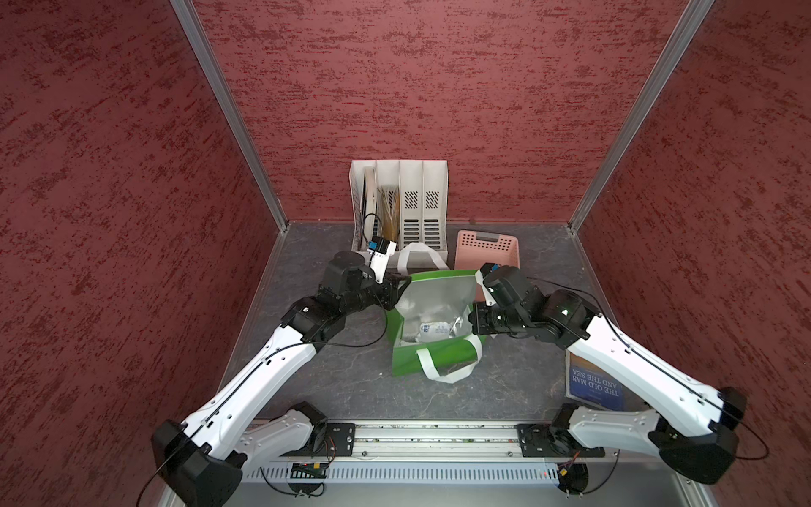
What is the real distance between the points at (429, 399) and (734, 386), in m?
0.669
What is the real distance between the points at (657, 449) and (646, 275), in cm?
57.1
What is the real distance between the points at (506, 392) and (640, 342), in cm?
45.0
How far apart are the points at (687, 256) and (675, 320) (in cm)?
16.8
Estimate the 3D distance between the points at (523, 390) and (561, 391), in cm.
10.4
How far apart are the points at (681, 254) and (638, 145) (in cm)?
35.9
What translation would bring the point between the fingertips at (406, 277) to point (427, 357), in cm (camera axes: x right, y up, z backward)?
4.8, -16.7, 6.0
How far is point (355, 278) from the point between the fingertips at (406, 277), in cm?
20.2
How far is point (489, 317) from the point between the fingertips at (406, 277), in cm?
21.5
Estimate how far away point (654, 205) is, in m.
0.868
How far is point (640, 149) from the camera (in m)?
0.918
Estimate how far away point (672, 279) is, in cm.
80.7
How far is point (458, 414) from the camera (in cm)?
79.8
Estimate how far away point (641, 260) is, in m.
0.912
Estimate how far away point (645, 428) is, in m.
0.497
